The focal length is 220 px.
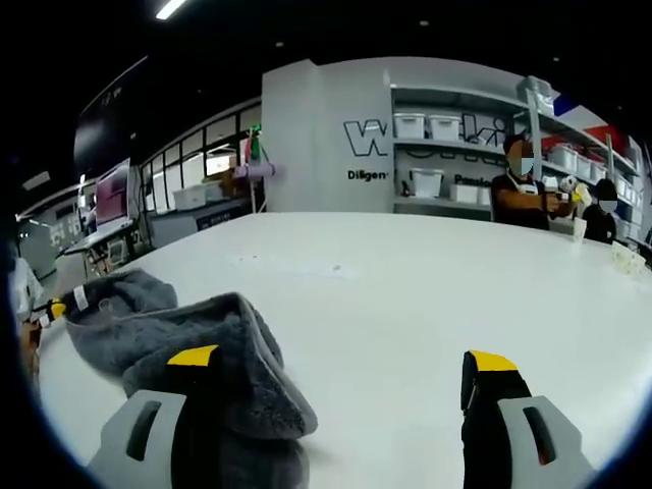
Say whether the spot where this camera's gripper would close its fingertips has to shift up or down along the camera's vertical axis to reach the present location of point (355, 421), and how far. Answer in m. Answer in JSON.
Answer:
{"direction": "down", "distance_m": 0.072}

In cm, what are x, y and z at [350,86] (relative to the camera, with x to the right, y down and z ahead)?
(15.3, -210.0, 207.7)

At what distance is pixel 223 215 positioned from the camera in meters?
2.262

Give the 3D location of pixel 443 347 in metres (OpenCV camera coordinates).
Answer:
(0.111, 0.099, 0.194)

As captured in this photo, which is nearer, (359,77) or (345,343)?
(345,343)

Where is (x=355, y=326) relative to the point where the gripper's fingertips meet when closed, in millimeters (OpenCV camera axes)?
(8, 29, 115)

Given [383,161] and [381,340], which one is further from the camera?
[383,161]

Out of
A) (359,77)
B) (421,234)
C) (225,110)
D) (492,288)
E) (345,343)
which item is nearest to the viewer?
(345,343)

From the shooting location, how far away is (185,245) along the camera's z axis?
0.610m

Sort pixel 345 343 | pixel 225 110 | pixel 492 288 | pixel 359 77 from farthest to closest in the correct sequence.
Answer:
pixel 225 110 → pixel 359 77 → pixel 492 288 → pixel 345 343

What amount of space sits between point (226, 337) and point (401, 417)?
0.150 metres

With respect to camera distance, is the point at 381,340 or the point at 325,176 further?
the point at 325,176

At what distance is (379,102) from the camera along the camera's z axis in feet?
6.865

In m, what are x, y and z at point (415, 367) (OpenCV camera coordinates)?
(0.073, 0.107, 0.177)

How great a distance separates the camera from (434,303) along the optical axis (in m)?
0.275

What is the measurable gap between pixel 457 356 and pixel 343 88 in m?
2.910

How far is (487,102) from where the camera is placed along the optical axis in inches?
54.22

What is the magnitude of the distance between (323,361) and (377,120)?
8.774 feet

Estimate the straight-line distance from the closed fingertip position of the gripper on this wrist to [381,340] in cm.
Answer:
10.3

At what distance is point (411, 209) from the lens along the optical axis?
7.900 feet

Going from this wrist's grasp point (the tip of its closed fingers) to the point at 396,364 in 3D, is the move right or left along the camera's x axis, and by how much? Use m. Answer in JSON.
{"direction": "right", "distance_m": 0.045}

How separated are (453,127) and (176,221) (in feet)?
9.943

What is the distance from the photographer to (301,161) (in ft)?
8.285

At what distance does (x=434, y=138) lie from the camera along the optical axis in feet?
5.239

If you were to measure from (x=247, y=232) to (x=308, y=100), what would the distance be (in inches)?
95.26

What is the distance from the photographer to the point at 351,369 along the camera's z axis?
182 millimetres

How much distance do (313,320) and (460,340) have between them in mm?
178
